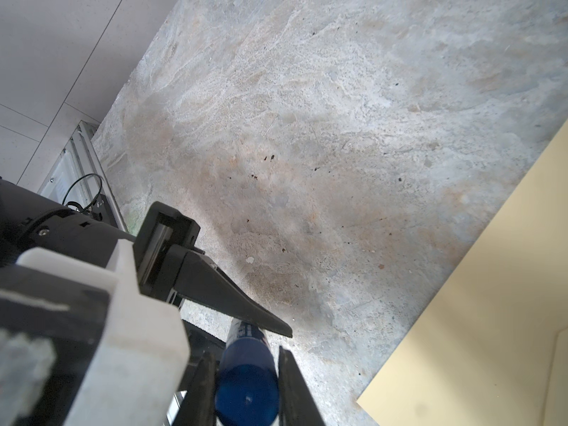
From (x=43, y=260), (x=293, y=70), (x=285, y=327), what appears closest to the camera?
(x=43, y=260)

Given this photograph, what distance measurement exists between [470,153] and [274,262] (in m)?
0.168

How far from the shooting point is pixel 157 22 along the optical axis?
456 mm

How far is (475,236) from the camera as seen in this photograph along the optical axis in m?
0.183

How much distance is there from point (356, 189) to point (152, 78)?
38.2 cm

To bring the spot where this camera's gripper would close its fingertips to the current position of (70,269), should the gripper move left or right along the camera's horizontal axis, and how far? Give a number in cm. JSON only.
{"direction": "left", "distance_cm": 5.0}

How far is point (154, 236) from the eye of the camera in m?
0.124

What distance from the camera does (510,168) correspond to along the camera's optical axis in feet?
0.612

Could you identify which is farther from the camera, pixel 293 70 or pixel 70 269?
pixel 293 70

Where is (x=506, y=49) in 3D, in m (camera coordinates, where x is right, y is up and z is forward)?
(0.154, 0.108, 0.206)

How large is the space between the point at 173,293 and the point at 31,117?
55.1cm

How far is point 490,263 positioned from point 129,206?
1.336 feet

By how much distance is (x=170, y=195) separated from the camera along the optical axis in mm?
307

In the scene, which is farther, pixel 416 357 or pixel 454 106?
pixel 454 106

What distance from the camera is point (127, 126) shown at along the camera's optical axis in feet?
1.273

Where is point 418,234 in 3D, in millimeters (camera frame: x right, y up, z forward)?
(97, -16, 195)

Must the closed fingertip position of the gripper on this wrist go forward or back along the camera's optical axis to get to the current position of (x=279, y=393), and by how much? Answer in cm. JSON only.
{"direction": "back", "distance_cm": 2.1}

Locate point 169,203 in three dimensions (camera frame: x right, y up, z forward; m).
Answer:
(-0.156, 0.012, 0.305)

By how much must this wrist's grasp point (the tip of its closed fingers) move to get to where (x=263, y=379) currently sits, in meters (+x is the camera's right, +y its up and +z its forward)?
(0.008, 0.007, -0.016)

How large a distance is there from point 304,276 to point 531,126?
181 millimetres

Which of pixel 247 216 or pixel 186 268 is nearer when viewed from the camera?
pixel 186 268

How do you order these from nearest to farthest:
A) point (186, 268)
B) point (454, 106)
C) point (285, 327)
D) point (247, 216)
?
1. point (186, 268)
2. point (285, 327)
3. point (454, 106)
4. point (247, 216)

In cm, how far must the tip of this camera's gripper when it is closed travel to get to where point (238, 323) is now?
3.9

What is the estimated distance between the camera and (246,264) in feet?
0.792

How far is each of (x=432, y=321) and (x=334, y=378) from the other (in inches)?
3.24

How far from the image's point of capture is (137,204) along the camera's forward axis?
0.332 m

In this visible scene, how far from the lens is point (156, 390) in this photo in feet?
0.160
